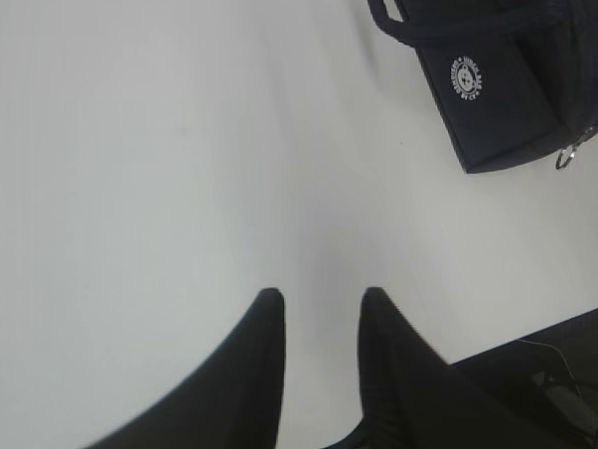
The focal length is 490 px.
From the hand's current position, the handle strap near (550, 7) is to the right.
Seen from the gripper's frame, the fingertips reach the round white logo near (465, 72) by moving 4.4 in right, 1.0 in up and 11.4 in forward.
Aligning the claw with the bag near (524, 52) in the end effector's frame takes 5.1 in right and 1.8 in up.
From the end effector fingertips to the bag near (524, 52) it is 10.4 in.
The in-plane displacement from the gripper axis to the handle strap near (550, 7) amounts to 4.8 in right and 2.8 in up.
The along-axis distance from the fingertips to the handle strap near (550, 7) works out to 6.9 in.
